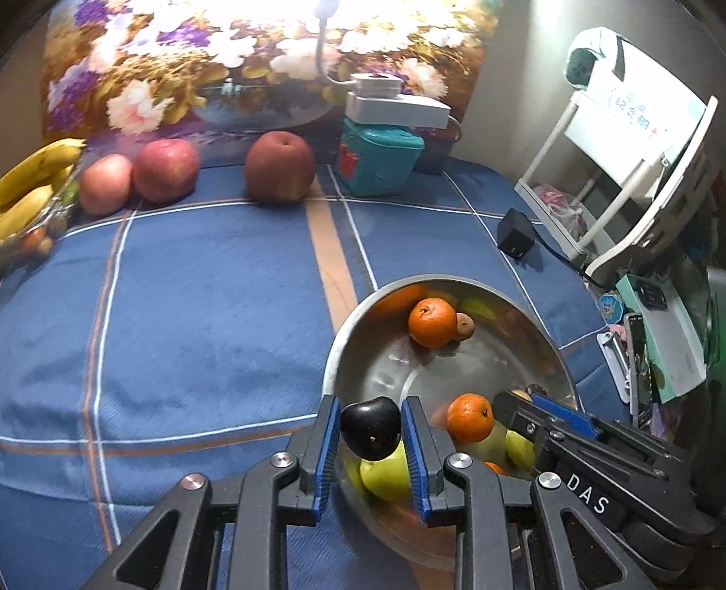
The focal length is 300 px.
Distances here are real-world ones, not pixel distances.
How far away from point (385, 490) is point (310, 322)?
132mm

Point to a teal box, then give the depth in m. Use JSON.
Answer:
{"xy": [379, 160], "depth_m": 0.307}

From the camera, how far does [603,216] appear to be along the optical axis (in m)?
0.40

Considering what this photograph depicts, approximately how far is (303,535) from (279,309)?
0.16 metres

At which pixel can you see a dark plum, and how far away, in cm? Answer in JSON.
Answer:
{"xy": [371, 428], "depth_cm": 11.8}

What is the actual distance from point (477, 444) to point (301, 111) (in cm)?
39.5

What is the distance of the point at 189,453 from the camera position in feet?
0.47

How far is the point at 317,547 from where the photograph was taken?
131mm

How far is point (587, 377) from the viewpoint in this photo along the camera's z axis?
279 millimetres

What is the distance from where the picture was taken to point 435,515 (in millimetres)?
59

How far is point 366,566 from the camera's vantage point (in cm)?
12.9

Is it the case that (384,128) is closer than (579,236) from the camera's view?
Yes

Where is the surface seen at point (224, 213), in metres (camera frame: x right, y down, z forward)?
(-0.138, -0.084, 0.270)

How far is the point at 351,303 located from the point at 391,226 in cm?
12.2

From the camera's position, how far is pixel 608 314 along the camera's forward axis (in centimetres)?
37.9

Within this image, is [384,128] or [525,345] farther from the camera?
[384,128]

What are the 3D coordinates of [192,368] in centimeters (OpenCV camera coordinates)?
(-11.9, 4.8, 17.8)

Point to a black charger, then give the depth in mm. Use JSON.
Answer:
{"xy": [516, 233], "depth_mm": 340}

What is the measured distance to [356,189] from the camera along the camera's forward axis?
0.34 m

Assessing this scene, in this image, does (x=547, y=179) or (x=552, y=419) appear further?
(x=547, y=179)

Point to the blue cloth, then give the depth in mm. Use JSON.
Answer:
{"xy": [192, 299], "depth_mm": 208}

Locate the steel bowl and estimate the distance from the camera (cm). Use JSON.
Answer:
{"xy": [348, 338], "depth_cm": 19.0}
